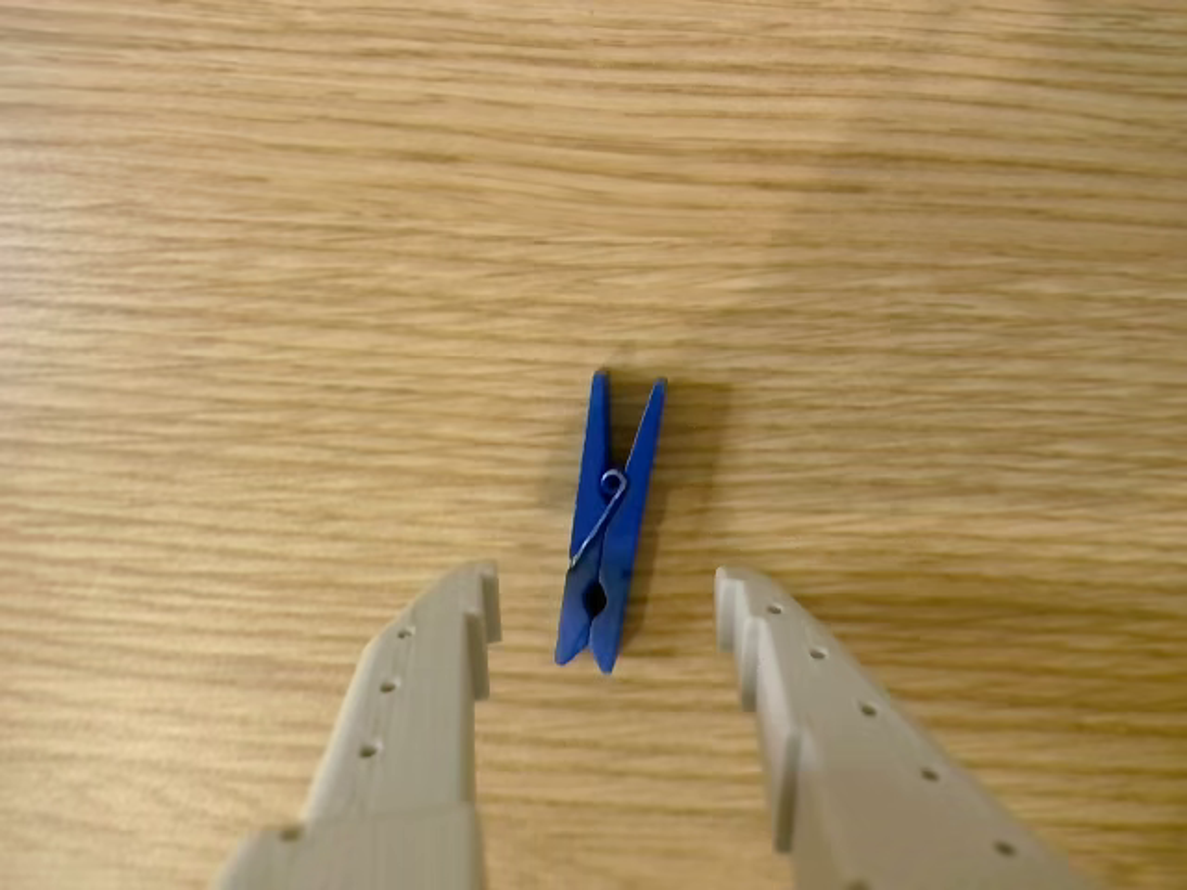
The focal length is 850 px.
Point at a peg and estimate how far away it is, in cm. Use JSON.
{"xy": [612, 525], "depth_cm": 12.5}
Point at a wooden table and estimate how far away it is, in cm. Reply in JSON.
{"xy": [279, 279], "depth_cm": 12.6}
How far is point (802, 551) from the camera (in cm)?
12.7
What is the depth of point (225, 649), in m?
0.138
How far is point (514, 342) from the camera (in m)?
0.126
